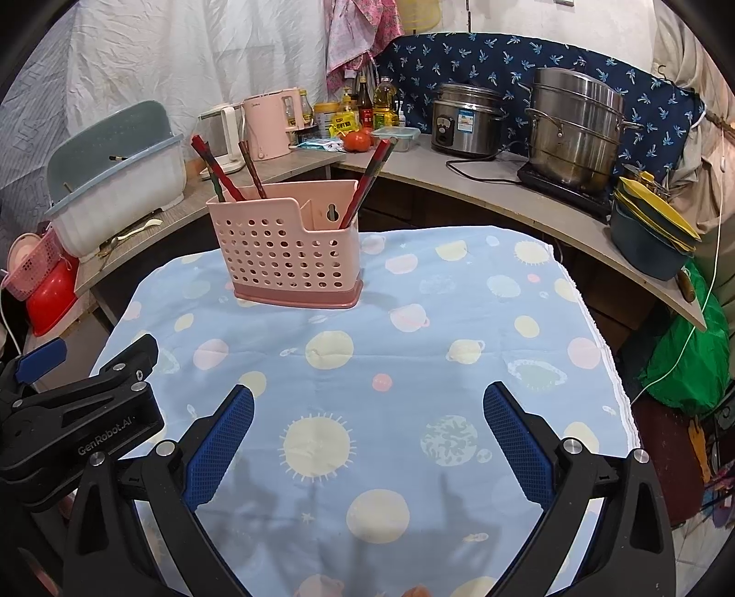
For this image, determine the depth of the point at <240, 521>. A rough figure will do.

approx. 18 cm

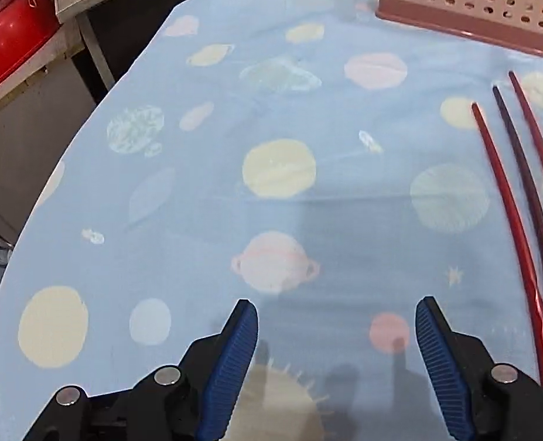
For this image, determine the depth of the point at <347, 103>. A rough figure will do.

approx. 24 cm

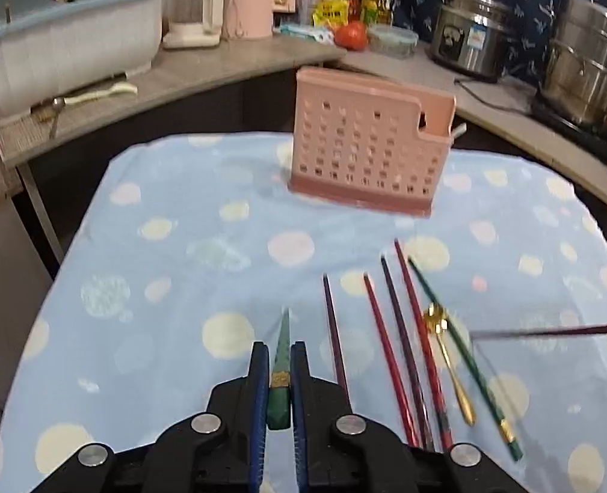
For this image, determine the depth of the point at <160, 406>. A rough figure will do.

approx. 25 cm

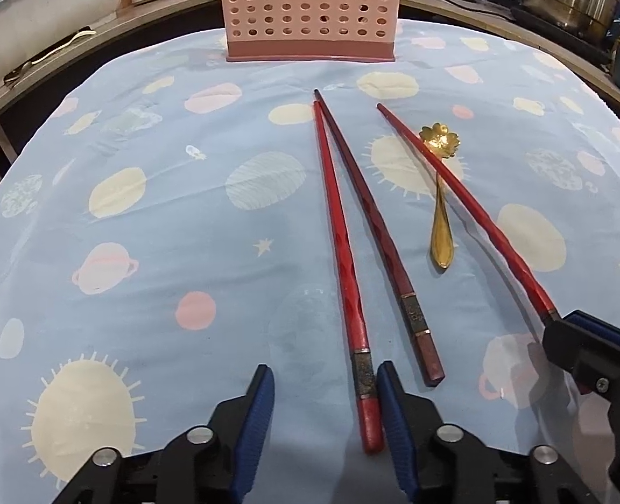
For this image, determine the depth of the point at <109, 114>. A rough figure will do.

approx. 26 cm

